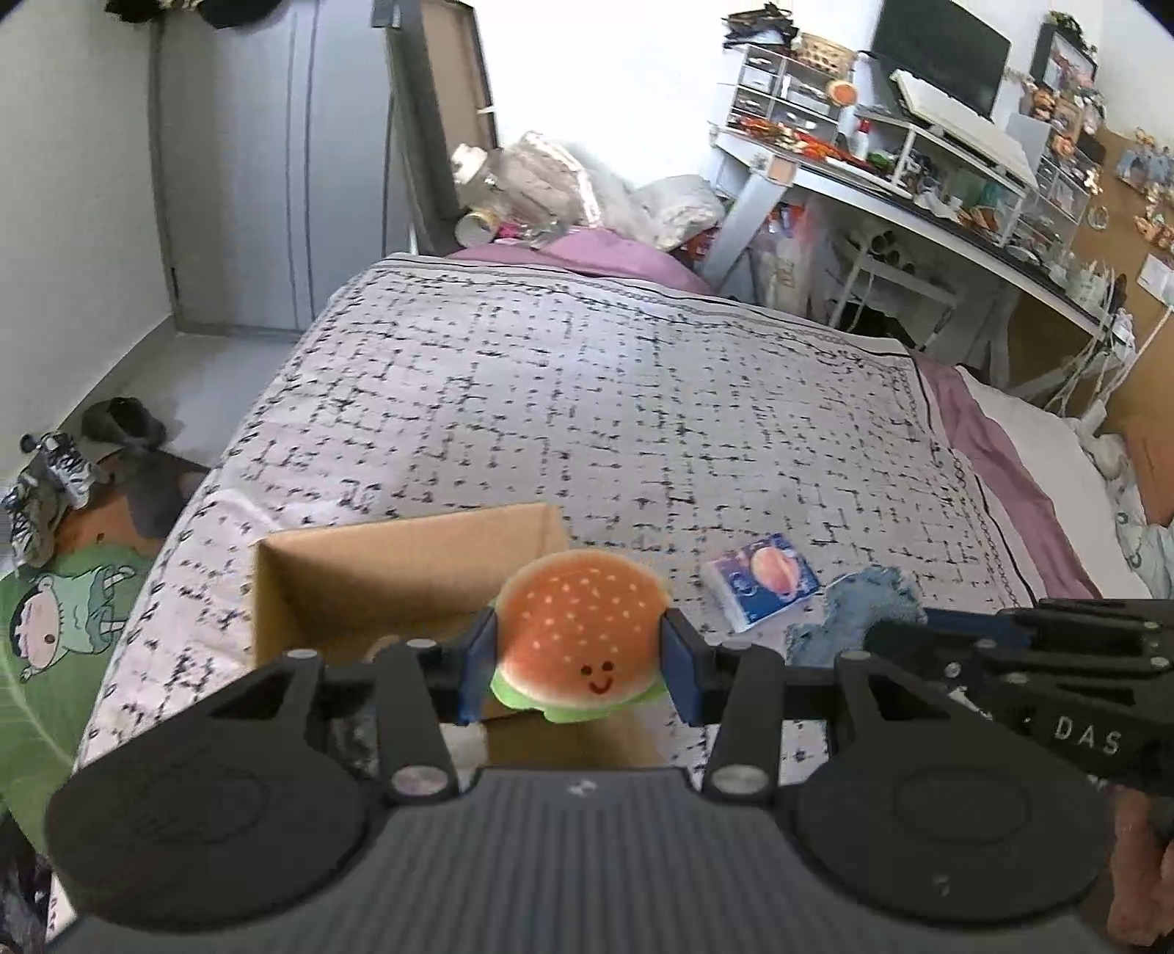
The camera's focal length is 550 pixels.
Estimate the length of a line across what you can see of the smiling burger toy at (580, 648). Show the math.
Physical span ≈ 4.8 cm
Edges: (577, 720), (585, 549)
Span in pixels = √((585 − 577)² + (720 − 549)²) = 171 px
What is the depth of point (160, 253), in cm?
109.0
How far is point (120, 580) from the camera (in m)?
0.719
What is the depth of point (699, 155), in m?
0.976
